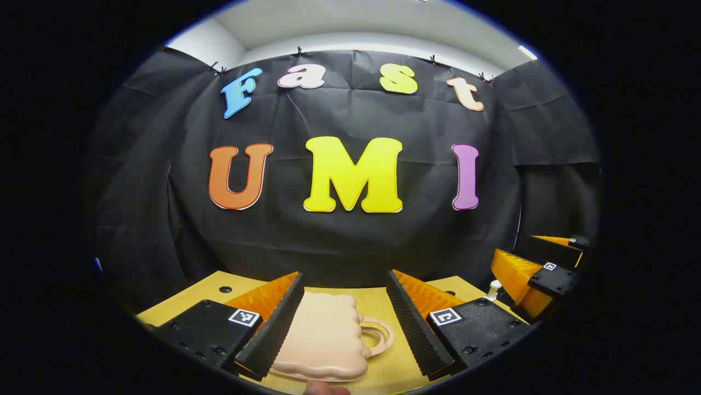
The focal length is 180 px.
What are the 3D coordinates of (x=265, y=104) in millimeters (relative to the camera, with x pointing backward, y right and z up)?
(-528, -331, 424)

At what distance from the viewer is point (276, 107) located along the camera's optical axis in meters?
0.53

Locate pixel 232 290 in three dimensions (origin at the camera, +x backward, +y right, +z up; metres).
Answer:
(-0.414, -0.403, -0.353)

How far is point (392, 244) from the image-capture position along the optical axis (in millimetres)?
525

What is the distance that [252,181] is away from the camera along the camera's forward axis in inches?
20.35

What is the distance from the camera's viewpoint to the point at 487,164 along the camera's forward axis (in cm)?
54.9

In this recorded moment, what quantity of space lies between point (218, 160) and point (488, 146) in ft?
3.70

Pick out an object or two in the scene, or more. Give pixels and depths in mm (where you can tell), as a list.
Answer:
- wooden table (378, 299): 483 mm
- small pale pink suitcase (323, 339)

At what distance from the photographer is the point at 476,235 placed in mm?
545

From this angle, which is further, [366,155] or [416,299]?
[366,155]

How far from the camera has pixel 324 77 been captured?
0.54 metres

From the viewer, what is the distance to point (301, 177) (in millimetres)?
522

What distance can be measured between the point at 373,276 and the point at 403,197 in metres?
0.31

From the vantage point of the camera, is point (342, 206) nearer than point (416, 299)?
No

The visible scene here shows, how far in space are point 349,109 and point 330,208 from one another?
0.40 metres

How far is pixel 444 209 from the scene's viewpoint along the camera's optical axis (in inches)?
21.11

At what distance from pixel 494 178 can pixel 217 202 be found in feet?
3.66

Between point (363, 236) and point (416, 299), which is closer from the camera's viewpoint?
point (416, 299)
